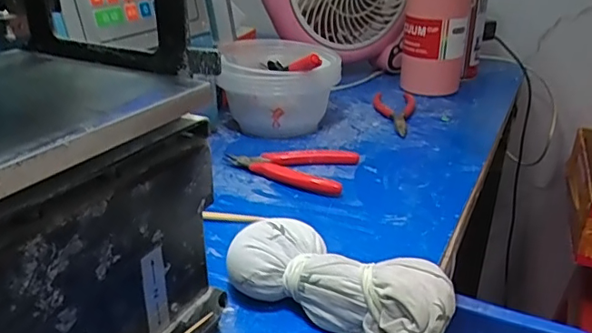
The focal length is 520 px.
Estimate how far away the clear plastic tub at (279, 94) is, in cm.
57.3
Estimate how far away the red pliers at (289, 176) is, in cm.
48.8
